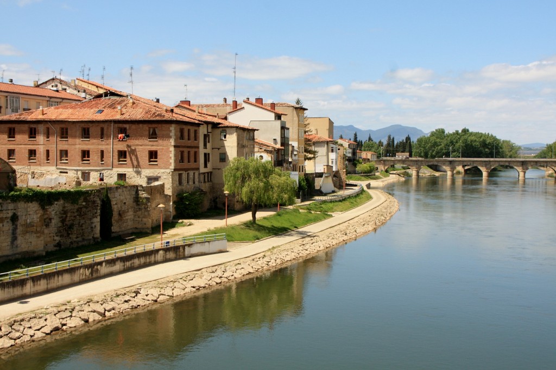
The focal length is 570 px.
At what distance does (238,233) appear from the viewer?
49562 mm

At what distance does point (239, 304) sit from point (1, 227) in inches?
580

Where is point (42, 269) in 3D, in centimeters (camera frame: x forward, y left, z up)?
(3142, 1307, -469)

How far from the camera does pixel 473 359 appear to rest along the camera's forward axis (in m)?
28.1

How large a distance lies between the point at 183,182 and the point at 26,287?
2356 cm

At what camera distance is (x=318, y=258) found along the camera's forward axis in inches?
1964

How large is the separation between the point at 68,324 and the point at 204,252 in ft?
50.0

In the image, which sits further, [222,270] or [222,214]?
[222,214]

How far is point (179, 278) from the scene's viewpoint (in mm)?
37250

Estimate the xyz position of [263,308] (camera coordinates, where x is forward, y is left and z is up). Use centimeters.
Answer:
(3562, 91, -778)

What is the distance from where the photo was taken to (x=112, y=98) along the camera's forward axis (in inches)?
2190

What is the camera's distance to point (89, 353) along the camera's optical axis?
2711cm

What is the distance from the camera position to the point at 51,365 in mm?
25656

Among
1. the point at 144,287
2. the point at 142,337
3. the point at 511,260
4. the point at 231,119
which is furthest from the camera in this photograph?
the point at 231,119

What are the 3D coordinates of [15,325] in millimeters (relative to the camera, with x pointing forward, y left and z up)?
(27234, 12636, -6730)

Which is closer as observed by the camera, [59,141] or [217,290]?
[217,290]

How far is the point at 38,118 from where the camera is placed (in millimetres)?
53156

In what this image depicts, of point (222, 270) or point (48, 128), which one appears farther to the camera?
point (48, 128)

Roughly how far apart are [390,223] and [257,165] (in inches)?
1022

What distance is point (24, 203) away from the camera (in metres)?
34.5

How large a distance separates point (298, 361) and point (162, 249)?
16.2m

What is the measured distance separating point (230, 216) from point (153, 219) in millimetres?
10174

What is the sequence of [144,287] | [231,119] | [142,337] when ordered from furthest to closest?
[231,119], [144,287], [142,337]
